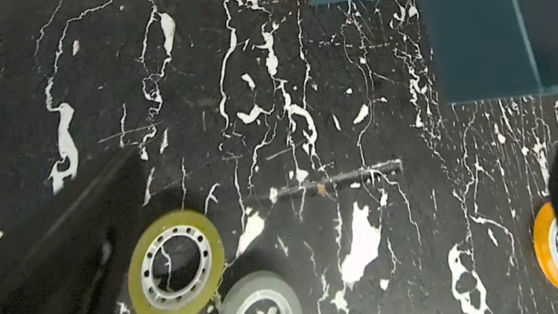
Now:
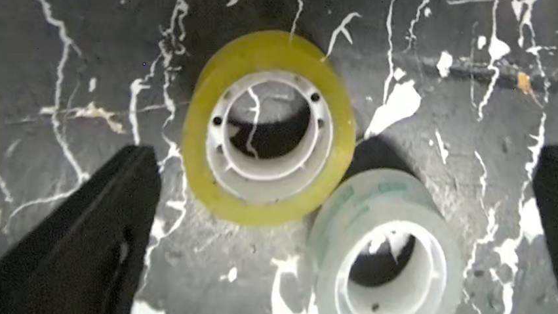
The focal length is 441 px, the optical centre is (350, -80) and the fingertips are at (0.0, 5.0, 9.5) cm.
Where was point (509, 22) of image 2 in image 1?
[304, 157]
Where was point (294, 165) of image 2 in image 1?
[194, 282]
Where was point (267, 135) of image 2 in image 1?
[178, 275]
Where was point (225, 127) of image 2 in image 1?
[152, 277]
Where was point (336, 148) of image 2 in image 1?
[215, 262]
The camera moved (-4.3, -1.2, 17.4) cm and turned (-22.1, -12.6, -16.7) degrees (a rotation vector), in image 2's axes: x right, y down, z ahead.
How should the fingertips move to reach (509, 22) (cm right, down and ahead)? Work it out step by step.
Same point in image 1: (304, 157)
Lens distortion: small
With the camera's turn undone = (304, 157) rotated by (22.1, 12.6, 16.7) degrees = (366, -39)
Parallax in x = 366 - 509 = -143 px
Pixels from centre = 366 - 350 = 16 px
Depth = (focal length * move right - pixels from centre * move ahead) / parallax = (441 * (-4.3) - 16 * 17.4) / (-143) = (-1896.3 - 278.4) / (-143) = -2174.7 / (-143) = 15.2 cm
Right of the camera: about 5.5 cm
Down from the camera: about 3.3 cm
Offset = (right, down, depth) - fingertips = (5.5, 3.3, 15.2) - (0.0, 5.0, 9.5) = (5.5, -1.7, 5.7) cm
Would closing now pinch that exact spot? no
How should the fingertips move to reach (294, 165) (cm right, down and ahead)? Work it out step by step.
Same point in image 1: (194, 282)
Lens distortion: small, but non-square pixels can throw off triangulation
Depth: about 13.2 cm
Right of the camera: about -1.7 cm
Down from the camera: about 6.9 cm
Offset = (right, down, depth) - fingertips = (-1.7, 6.9, 13.2) - (0.0, 5.0, 9.5) = (-1.7, 1.9, 3.7) cm
Would closing now pinch that exact spot? no
